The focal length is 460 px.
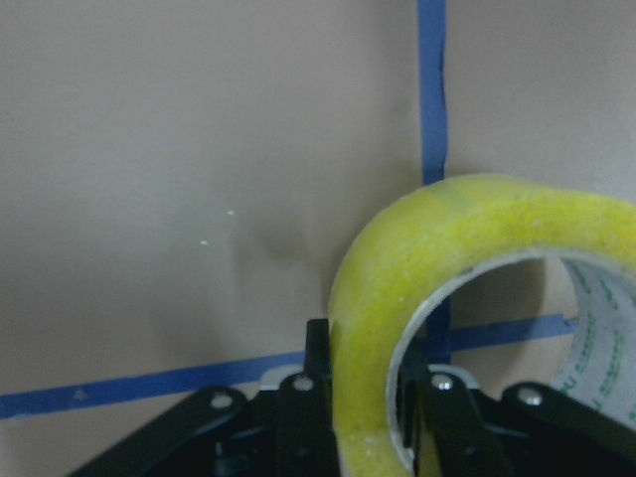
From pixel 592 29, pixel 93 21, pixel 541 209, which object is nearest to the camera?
pixel 541 209

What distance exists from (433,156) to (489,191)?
0.176 feet

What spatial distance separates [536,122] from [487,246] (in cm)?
9.3

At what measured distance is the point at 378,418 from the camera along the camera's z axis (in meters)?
0.13

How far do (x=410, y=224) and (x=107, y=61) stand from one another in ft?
0.39

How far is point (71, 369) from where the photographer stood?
176 mm

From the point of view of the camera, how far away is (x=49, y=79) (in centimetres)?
15.8

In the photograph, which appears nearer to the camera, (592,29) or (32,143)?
(32,143)

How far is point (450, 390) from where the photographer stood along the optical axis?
106 millimetres

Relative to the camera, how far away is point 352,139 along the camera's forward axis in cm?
17.6

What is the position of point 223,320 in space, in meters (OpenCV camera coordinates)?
(-0.039, 0.033, 0.181)

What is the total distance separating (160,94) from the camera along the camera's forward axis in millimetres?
164

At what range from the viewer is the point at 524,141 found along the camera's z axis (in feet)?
0.61

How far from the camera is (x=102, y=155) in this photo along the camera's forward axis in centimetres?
16.5

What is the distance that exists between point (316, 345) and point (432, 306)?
3.7cm

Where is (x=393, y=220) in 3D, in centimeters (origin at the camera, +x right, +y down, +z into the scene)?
(2.2, -0.6, 14.4)

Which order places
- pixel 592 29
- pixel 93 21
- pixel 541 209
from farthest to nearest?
pixel 592 29 > pixel 93 21 > pixel 541 209

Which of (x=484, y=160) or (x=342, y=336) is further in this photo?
(x=484, y=160)

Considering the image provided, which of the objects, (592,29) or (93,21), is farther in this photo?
(592,29)

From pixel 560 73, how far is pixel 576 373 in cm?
12.1

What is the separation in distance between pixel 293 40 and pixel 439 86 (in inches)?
2.29

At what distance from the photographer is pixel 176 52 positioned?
16.2 cm

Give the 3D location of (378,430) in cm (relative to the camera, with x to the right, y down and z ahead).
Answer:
(1.5, 5.4, 12.7)
